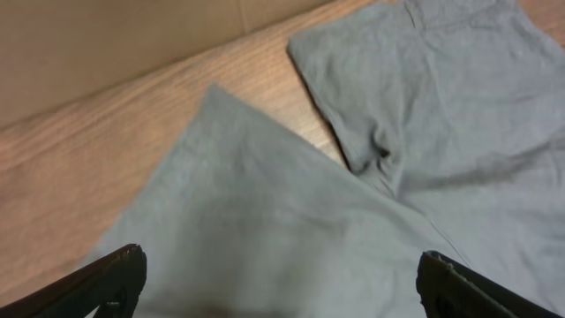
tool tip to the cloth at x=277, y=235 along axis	0.171 m
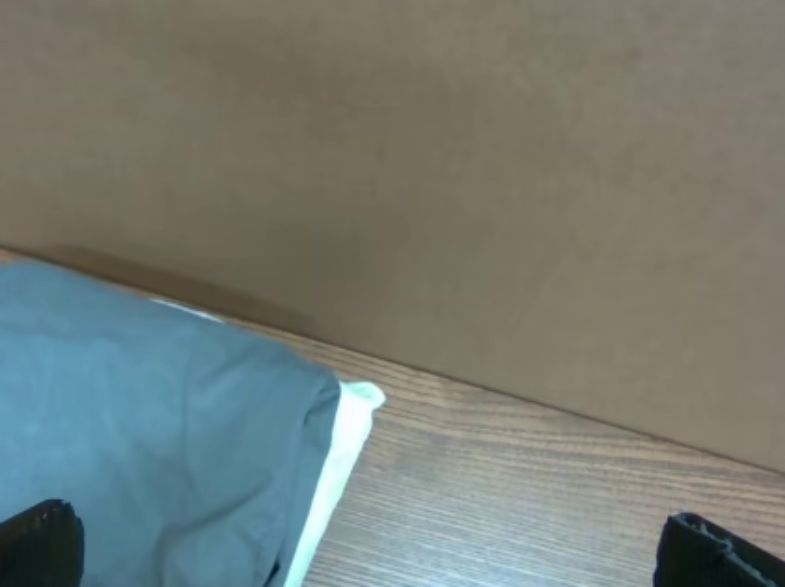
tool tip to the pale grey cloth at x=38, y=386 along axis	0.193 m
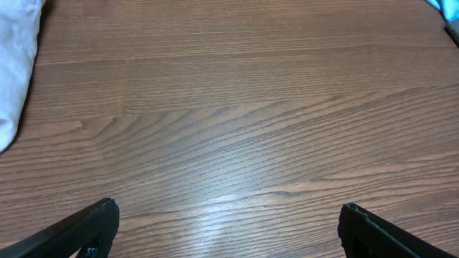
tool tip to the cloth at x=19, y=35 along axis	0.217 m
